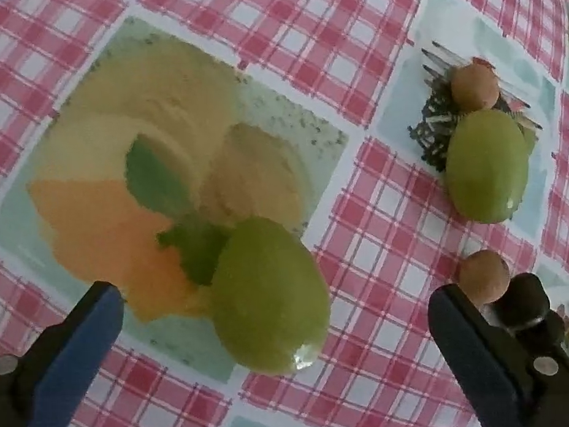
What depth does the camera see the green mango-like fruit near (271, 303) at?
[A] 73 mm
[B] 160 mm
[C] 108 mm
[C] 108 mm
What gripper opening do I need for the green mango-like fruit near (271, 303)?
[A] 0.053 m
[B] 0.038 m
[B] 0.038 m
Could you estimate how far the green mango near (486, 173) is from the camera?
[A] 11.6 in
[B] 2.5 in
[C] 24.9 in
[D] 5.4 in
[D] 5.4 in
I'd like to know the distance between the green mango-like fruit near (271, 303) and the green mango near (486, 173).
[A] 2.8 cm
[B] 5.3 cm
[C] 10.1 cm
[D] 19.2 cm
[C] 10.1 cm
